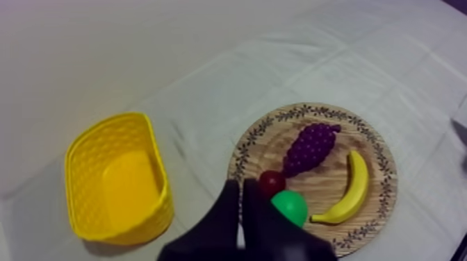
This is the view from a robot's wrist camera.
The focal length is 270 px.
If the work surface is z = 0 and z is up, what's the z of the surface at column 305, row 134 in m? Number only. 0.049
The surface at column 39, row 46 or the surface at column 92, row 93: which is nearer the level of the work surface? surface at column 92, row 93
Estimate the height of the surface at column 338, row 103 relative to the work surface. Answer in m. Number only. 0.000
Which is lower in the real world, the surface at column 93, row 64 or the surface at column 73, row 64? surface at column 93, row 64
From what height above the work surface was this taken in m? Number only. 0.462
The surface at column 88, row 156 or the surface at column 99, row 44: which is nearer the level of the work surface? surface at column 88, row 156
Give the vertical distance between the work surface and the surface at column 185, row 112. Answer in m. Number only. 0.000
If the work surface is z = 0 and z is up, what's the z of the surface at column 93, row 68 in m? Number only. 0.153
